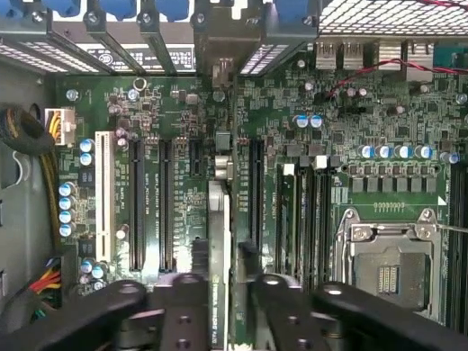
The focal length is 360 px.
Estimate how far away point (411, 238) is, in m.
0.247
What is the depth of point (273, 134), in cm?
24.5
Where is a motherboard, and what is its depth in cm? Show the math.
Pixel: (183, 168)
Edge pixels: (62, 223), (450, 177)
Apparent span = √((450 − 62)² + (223 − 177)²) = 391 px
Physical span ≈ 27.2 cm
Distance from the camera = focal length × physical span / apparent span = 360 × 27.2 / 391 = 25.0 cm
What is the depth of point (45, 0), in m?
0.122
